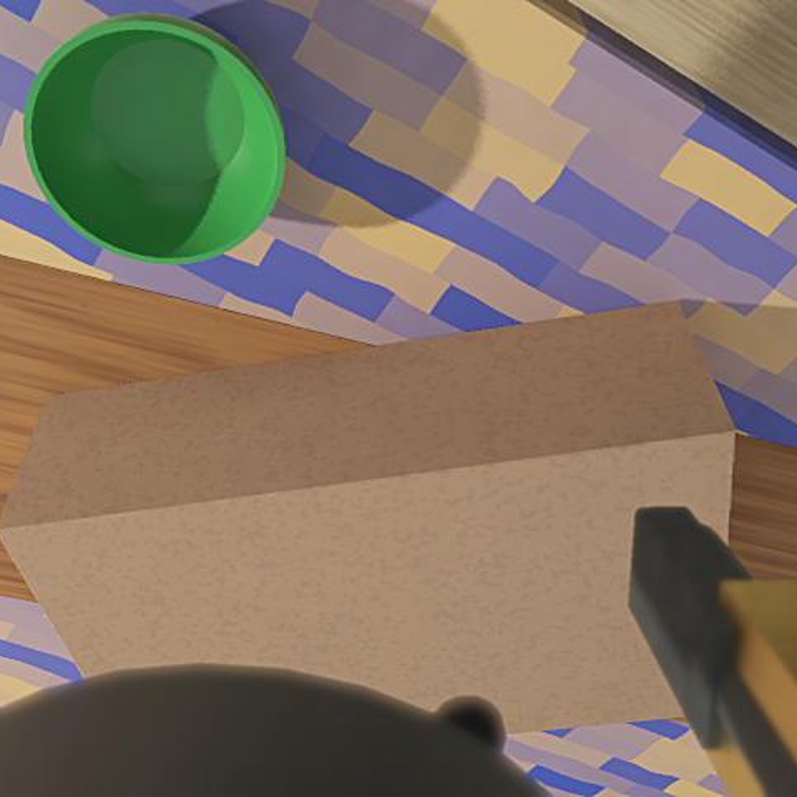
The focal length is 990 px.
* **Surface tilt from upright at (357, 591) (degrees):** 90 deg
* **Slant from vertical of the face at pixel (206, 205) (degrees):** 38 deg
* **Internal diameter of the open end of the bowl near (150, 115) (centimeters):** 7.6cm
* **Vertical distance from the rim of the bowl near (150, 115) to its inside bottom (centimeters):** 2.7cm
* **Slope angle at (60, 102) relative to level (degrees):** 58 deg
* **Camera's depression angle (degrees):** 51 deg
